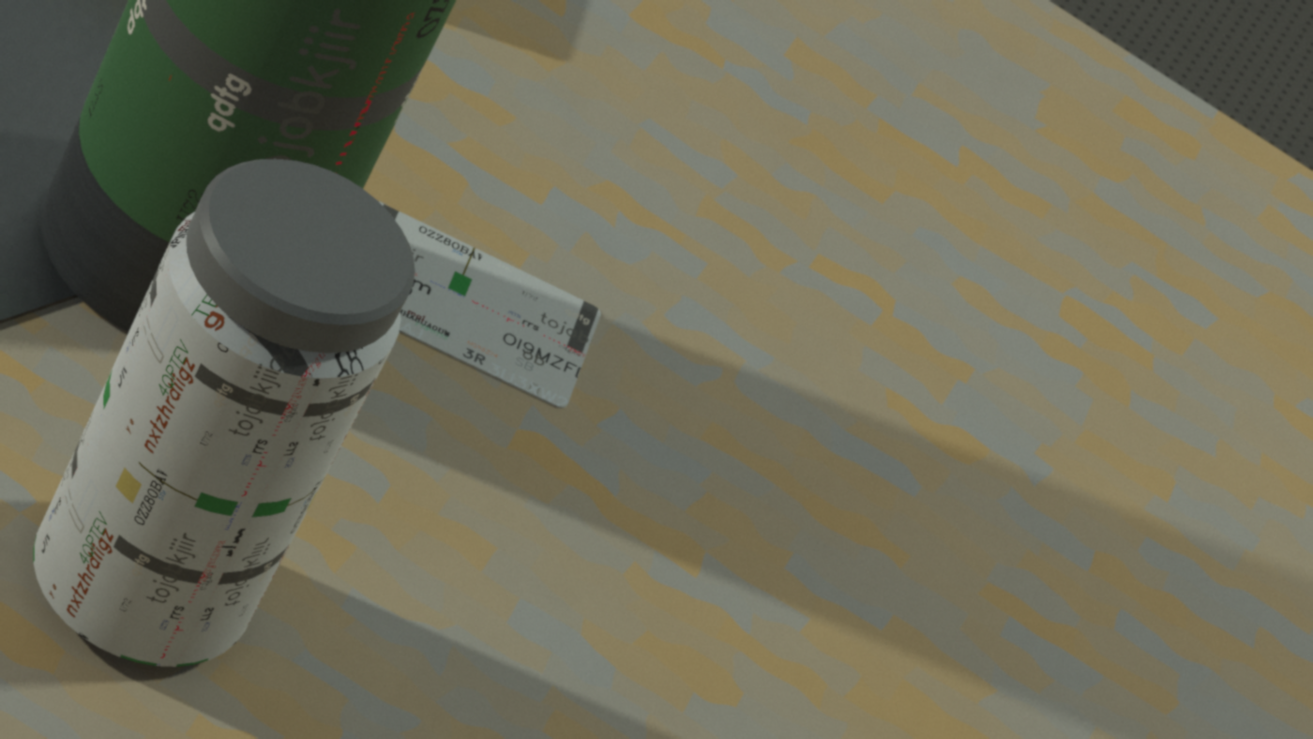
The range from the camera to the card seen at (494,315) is 4.3 feet.
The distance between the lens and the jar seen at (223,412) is 3.5 feet.
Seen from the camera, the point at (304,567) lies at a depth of 4.0 feet.
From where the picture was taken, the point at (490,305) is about 4.3 feet away.
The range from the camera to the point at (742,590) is 4.2 feet.
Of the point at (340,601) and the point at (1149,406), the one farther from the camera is the point at (1149,406).
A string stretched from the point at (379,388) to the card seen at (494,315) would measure 0.2 feet.
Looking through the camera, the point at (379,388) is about 4.2 feet away.
